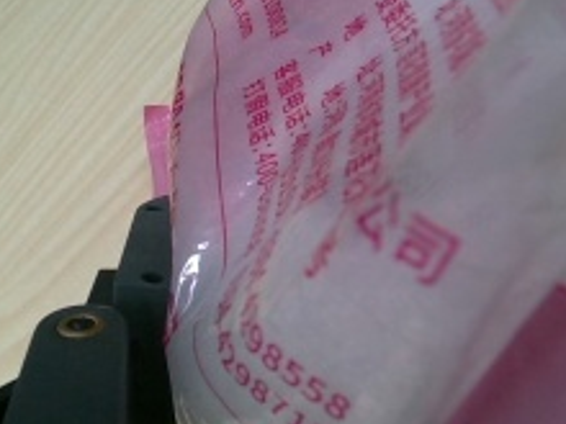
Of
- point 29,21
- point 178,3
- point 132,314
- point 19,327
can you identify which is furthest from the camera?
point 29,21

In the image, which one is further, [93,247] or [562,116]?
[93,247]

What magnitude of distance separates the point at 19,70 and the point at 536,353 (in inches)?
10.42

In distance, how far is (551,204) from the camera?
0.180ft

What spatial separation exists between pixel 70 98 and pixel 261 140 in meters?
0.169

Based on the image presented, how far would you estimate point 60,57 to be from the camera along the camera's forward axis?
0.817ft

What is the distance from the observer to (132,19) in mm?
241

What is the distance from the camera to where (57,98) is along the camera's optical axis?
23.5 cm

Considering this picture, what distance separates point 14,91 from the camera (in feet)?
0.827

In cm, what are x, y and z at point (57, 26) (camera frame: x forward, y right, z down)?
(26.3, -11.0, -9.0)

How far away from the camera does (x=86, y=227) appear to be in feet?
0.626

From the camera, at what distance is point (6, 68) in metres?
0.265

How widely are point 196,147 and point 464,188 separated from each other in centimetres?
5.9

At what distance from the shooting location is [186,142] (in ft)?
0.350

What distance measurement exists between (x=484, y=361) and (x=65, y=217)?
174 millimetres

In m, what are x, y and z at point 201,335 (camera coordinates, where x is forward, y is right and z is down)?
(0.073, -0.011, 0.017)

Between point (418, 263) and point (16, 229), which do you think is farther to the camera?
point (16, 229)

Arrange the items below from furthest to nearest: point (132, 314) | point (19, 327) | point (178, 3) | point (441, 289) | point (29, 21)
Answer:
point (29, 21), point (178, 3), point (19, 327), point (132, 314), point (441, 289)

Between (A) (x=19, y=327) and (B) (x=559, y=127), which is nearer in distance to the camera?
(B) (x=559, y=127)

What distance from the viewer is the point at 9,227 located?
20.7 centimetres

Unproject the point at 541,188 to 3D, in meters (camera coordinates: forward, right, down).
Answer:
(0.055, 0.024, -0.002)

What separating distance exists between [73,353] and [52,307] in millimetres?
122
